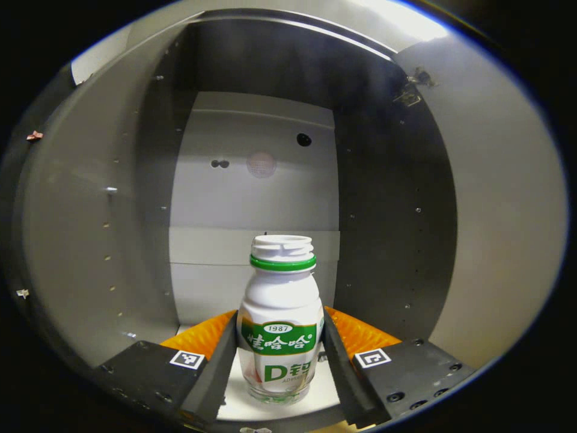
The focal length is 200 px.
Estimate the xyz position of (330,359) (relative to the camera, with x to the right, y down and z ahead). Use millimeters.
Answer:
(26, 92, 79)

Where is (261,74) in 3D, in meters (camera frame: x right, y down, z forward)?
(-0.051, -0.336, 0.293)

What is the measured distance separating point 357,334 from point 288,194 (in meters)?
0.327

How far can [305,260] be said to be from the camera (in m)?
0.105

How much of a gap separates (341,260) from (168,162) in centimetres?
40.5

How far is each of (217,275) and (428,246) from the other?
13.84 inches

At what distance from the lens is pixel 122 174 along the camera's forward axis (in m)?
0.128

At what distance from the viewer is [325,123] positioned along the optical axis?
432 millimetres

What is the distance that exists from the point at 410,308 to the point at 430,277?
6.4 centimetres

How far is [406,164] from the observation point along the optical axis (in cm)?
23.9

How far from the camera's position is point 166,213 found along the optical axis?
0.938 ft

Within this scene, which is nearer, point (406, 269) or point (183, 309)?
point (406, 269)

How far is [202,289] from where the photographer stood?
31.9 cm

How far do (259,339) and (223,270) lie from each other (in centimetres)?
26.7

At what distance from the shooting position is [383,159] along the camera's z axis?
285 mm

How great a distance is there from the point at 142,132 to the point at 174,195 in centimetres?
18.6

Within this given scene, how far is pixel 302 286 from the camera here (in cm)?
10.4

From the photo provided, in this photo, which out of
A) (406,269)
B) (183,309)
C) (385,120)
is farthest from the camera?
(183,309)

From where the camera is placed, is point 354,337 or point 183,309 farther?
point 183,309

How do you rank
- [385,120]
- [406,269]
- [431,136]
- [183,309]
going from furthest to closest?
[183,309] > [385,120] > [406,269] > [431,136]

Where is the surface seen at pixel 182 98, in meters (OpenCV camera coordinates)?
(-0.190, -0.248, 0.249)

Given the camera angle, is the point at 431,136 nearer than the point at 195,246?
Yes

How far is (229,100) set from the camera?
0.359m
